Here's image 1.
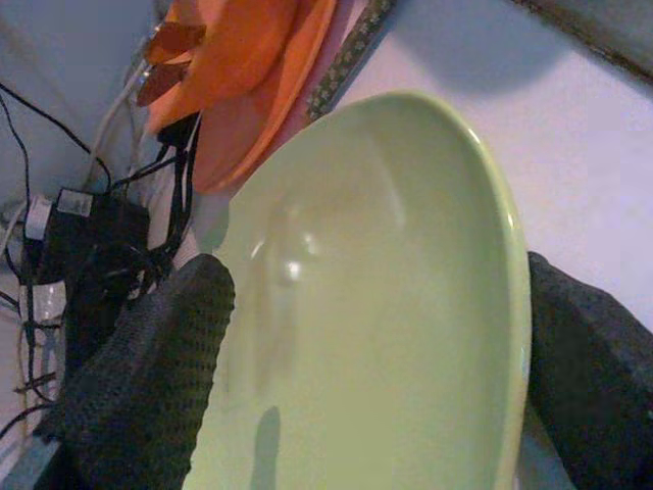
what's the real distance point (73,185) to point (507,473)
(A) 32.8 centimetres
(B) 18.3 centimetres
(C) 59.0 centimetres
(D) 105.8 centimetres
(C)
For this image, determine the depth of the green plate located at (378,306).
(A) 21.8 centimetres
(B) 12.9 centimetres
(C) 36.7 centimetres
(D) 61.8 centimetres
(B)
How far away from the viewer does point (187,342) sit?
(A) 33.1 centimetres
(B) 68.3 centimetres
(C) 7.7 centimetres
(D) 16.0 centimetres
(C)
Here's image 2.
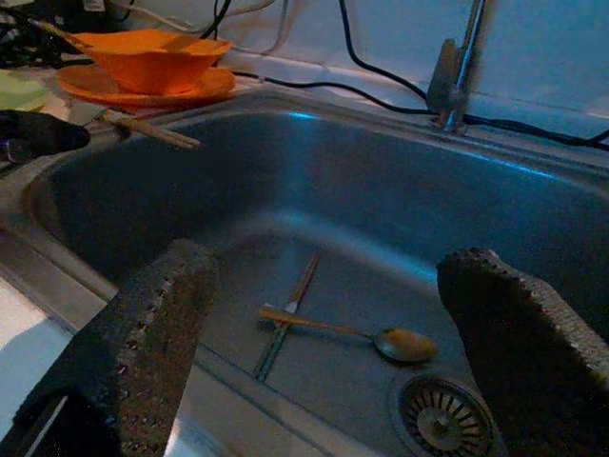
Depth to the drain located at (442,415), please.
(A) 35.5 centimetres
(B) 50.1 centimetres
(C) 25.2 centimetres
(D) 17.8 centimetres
(A)
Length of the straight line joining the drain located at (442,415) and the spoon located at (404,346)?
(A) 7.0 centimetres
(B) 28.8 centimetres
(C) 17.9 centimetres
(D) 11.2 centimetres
(A)
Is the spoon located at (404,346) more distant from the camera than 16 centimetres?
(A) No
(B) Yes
(B)
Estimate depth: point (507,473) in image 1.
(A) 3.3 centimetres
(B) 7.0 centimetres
(B)
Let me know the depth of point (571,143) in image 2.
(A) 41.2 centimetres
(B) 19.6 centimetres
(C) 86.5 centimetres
(A)
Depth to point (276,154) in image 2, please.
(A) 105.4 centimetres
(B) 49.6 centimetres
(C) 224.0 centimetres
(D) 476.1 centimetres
(B)
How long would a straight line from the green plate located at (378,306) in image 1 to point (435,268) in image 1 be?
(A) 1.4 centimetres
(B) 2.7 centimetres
(B)
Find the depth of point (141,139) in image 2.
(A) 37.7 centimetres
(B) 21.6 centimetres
(A)
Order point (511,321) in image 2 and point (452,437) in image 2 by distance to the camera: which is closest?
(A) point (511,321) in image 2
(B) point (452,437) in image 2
(A)
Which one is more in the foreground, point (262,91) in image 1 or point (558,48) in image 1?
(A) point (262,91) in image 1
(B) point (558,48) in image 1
(B)
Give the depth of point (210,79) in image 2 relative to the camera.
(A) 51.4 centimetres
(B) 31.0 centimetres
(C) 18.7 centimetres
(A)
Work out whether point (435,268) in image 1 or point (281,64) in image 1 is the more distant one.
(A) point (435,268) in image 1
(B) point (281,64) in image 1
(B)
